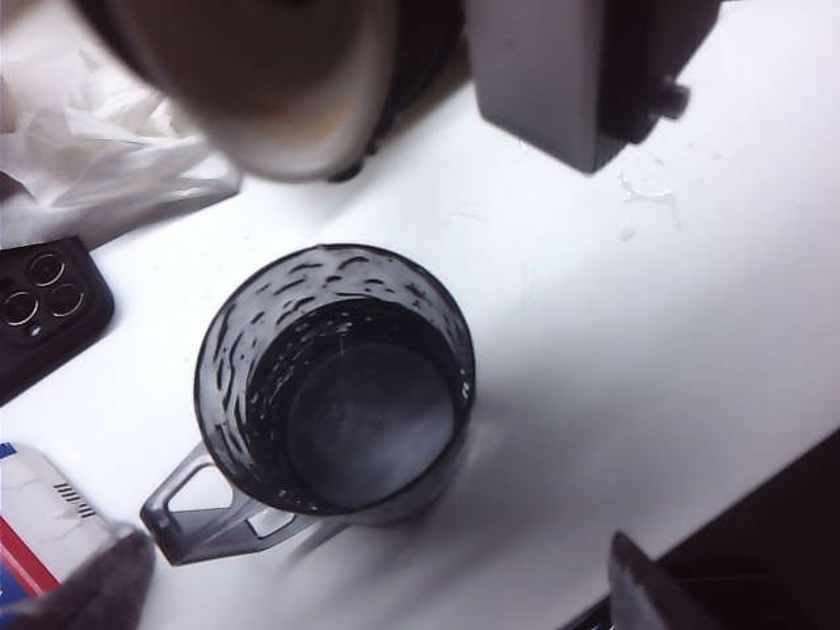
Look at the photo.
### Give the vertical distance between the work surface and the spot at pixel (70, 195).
0.021 m

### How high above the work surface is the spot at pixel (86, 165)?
0.030 m

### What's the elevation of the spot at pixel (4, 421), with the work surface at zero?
0.000 m

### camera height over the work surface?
0.250 m

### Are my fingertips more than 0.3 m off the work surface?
No

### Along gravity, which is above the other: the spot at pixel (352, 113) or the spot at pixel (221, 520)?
The spot at pixel (352, 113)

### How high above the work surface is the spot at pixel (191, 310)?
0.000 m

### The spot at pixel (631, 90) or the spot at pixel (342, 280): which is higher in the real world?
The spot at pixel (631, 90)

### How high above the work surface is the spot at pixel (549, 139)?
0.170 m

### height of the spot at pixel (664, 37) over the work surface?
0.187 m

